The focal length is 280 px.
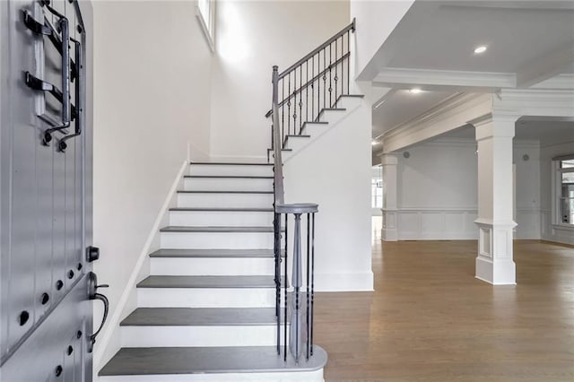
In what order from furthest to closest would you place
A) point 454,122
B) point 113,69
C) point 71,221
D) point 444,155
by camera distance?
point 444,155, point 454,122, point 113,69, point 71,221

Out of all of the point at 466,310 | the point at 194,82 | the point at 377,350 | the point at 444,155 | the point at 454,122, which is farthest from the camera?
the point at 444,155

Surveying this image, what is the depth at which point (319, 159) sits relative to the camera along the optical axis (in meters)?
3.53

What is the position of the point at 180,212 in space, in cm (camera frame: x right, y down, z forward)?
(-107, 21, 284)

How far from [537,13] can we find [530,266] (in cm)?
432

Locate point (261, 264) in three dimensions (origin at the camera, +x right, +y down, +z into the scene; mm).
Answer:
(-215, 615, 2375)

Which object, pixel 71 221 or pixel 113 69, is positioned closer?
pixel 71 221

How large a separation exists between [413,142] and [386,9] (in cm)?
411

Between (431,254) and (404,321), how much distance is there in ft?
12.0

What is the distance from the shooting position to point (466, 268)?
4.62 metres

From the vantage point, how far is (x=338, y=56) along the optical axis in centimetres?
532

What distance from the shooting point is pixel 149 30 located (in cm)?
239

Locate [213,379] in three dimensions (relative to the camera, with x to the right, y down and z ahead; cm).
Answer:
(-42, 108, 161)

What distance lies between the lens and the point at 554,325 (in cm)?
259

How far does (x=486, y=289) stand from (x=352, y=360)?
8.63 ft

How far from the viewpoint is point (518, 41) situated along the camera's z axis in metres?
2.68

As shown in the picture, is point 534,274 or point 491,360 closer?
point 491,360

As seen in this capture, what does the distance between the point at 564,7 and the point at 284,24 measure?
4.19 meters

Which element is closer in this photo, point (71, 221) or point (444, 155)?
point (71, 221)

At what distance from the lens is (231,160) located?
5.04m

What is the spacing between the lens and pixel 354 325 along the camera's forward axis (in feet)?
8.33

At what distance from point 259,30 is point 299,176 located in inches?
127

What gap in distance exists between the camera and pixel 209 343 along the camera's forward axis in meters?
1.85
